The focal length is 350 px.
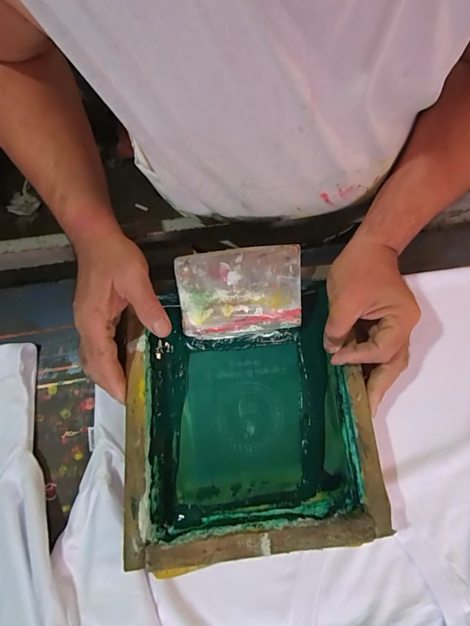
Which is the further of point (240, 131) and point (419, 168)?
point (419, 168)

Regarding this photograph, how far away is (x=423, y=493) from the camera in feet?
1.193

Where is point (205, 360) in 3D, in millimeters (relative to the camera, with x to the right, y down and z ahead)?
(-31, 51, 400)

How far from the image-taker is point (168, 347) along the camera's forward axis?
0.392 meters

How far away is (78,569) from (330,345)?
0.325 meters

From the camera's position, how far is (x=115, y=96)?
25.2 centimetres

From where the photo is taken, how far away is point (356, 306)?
0.329 meters

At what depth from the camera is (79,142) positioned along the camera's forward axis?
36.6 cm

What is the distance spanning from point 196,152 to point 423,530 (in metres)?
0.428

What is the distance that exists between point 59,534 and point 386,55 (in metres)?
0.501

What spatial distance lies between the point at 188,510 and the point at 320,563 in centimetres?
14.1

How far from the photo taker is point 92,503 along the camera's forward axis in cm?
36.2

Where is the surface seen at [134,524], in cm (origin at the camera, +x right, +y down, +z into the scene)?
(-8.7, 18.6, 32.8)

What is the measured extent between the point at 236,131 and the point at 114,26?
104 millimetres

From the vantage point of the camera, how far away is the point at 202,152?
293mm

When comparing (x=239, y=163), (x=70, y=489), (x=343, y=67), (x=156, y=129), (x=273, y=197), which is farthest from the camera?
(x=70, y=489)

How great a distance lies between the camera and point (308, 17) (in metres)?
0.196

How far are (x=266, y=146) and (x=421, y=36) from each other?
129mm

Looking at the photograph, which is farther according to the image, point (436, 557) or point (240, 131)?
point (436, 557)

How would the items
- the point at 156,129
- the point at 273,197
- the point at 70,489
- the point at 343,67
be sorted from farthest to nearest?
the point at 70,489 > the point at 273,197 > the point at 156,129 > the point at 343,67

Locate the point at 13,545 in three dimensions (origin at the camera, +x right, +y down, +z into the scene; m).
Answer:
(-0.210, 0.220, 0.363)

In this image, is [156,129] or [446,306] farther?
[446,306]

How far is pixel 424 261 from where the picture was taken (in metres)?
0.434
